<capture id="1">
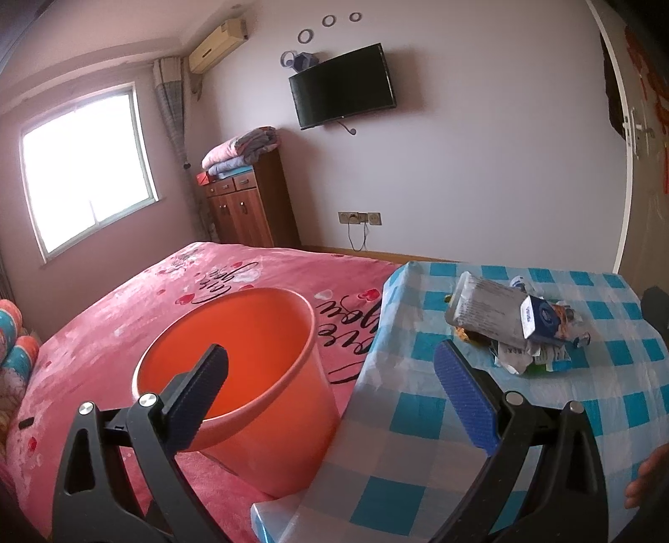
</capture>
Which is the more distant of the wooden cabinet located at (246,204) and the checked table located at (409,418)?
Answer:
The wooden cabinet is further away.
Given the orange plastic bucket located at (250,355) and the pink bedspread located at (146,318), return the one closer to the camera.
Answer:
The nearer one is the orange plastic bucket.
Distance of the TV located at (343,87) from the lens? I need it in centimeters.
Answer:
127 cm from the camera.
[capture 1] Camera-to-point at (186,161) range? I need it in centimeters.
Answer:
Somewhere near 218 cm.
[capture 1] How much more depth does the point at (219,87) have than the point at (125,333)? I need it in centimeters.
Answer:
About 119 cm further away.
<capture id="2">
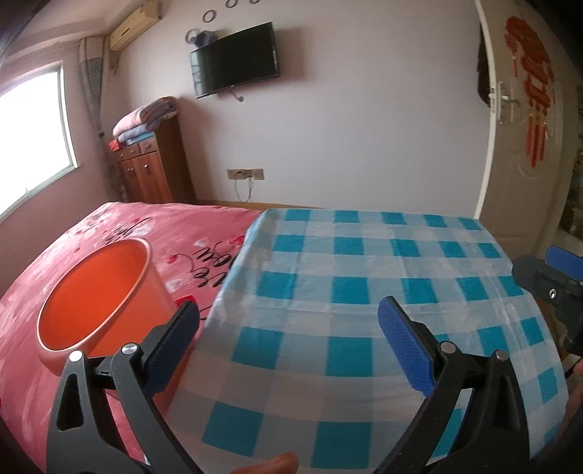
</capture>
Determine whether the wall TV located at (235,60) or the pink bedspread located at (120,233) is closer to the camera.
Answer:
It's the pink bedspread.
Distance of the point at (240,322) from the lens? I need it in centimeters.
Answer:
Somewhere near 28 cm.
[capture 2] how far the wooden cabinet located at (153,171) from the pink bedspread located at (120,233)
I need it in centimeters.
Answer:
Somewhere around 119 cm.
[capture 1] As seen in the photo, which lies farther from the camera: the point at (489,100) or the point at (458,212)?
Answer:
The point at (458,212) lies farther out.
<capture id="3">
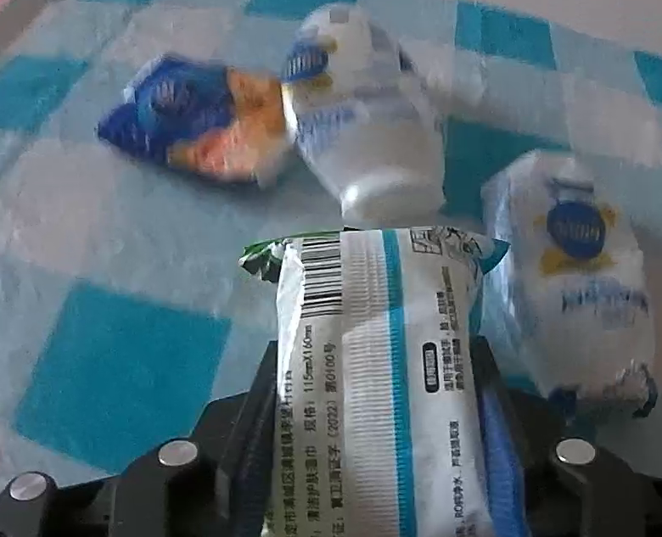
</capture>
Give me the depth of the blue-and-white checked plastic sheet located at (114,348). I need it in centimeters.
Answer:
Approximately 15 cm.
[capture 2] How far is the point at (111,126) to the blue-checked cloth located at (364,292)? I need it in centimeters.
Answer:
Roughly 289 cm in a straight line.
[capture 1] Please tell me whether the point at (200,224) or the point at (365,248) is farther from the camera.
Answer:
My answer is the point at (200,224).
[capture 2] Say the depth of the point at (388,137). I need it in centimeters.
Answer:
Around 122 cm.
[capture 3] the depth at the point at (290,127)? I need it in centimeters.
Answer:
Close to 17 cm.
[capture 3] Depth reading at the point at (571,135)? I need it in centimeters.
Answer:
The depth is 21 cm.
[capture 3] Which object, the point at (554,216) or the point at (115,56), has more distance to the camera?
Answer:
It's the point at (115,56).
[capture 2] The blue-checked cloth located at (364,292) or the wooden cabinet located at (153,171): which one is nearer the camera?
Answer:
The blue-checked cloth, by the look of it.
